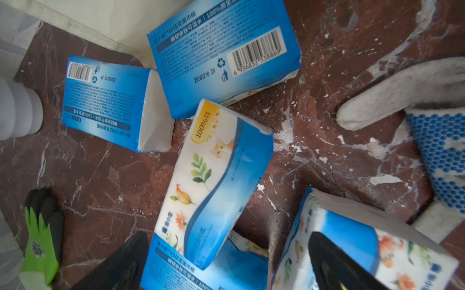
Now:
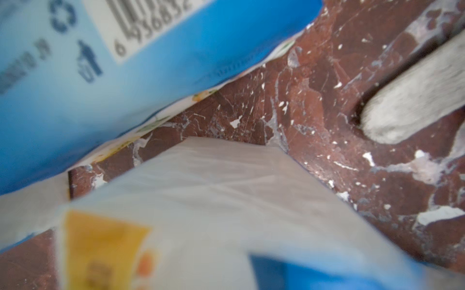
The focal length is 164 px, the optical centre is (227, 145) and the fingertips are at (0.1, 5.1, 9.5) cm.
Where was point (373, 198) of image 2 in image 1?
[342, 163]
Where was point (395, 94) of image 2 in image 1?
[357, 103]
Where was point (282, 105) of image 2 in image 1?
[293, 103]
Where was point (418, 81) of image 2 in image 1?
[371, 97]
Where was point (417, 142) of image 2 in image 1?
[371, 133]
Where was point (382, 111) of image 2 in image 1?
[348, 111]
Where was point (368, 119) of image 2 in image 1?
[339, 115]
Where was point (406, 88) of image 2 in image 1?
[363, 100]
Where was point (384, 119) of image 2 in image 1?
[350, 116]
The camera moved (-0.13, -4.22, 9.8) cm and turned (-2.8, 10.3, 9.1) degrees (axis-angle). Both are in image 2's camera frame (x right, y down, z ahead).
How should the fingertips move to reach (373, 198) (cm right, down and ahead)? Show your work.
Same point in image 1: (342, 163)
Lens distortion: small
With the camera's turn undone = (342, 163) rotated by (2.8, -10.3, -9.1) degrees = (303, 139)
Parallax in x = 303 - 373 = -70 px
Pixels from centre = 303 - 227 = 76 px
Depth = (focal length · move right - pixels from centre · move ahead) / parallax = (164 · (-0.13) - 76 · 9.8) / (-70) = (-21.32 - 744.8) / (-70) = -766.12 / (-70) = 10.9 cm
Right of the camera ≈ 9.8 cm
Down from the camera ≈ 3.3 cm
From the fingertips = (right, down, depth) - fingertips = (9.8, 3.3, 10.9) - (0.1, 5.1, 9.5) = (9.7, -1.8, 1.4) cm
Between the fingers? no
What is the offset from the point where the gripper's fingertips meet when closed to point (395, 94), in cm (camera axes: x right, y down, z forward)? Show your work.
Same point in image 1: (357, 103)
Lens distortion: small
With the camera's turn undone = (357, 103) rotated by (2.8, -10.3, -9.1) degrees = (309, 83)
Parallax in x = 309 - 395 = -86 px
Pixels from centre = 309 - 227 = 82 px
Depth = (focal length · move right - pixels from centre · move ahead) / parallax = (164 · (-0.13) - 82 · 9.8) / (-86) = (-21.32 - 803.6) / (-86) = -824.92 / (-86) = 9.6 cm
Right of the camera ≈ 9.9 cm
Down from the camera ≈ -2.8 cm
From the fingertips = (right, down, depth) - fingertips = (9.9, -2.8, 9.6) - (0.1, 5.1, 9.5) = (9.8, -7.9, 0.1) cm
Between the fingers? no
